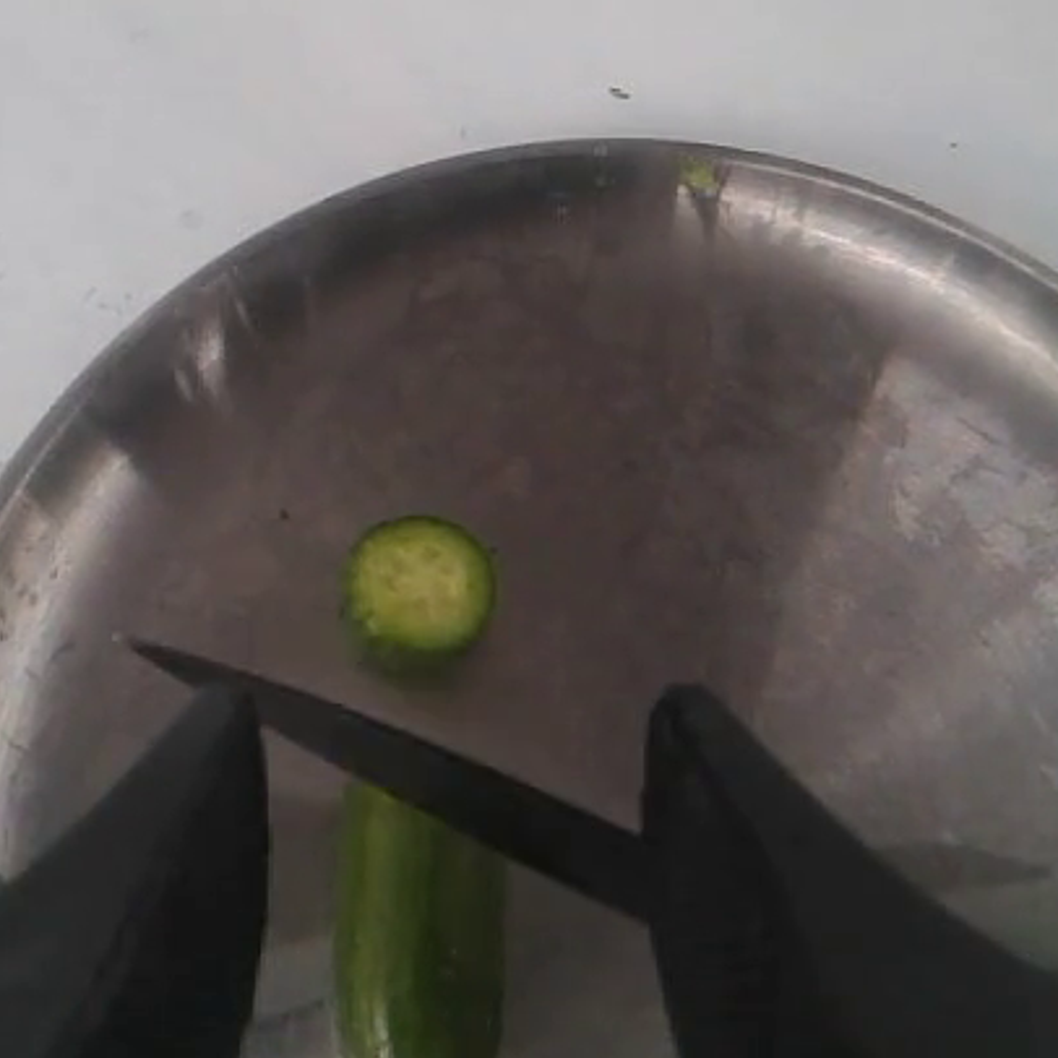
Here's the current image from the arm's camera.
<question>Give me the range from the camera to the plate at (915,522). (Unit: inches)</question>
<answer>9.5 inches.</answer>
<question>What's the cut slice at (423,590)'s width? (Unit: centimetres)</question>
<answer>2.5 centimetres.</answer>
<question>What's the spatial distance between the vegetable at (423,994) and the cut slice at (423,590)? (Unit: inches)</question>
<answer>2.4 inches.</answer>
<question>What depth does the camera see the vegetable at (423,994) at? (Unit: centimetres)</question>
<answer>16.8 centimetres.</answer>
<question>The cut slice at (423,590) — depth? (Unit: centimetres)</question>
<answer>20.4 centimetres.</answer>
